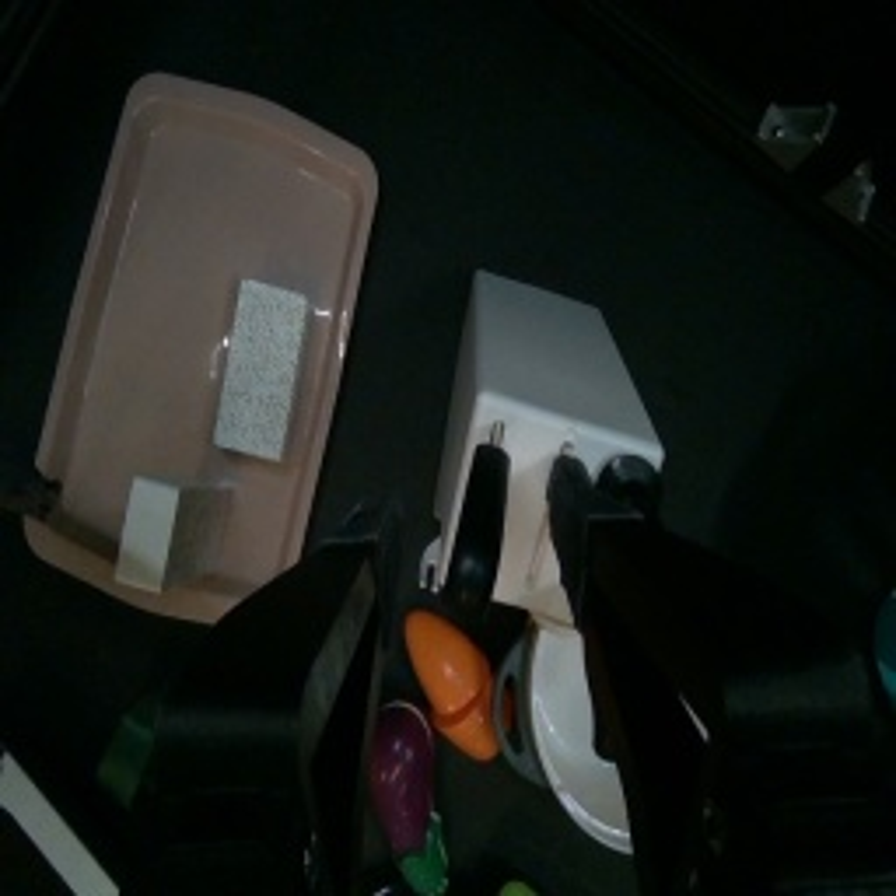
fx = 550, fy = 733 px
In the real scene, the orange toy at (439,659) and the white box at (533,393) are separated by 13.9cm, point to point.
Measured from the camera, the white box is 20.5cm away.
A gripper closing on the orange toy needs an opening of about 3.6cm.
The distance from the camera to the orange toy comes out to 29.3cm.
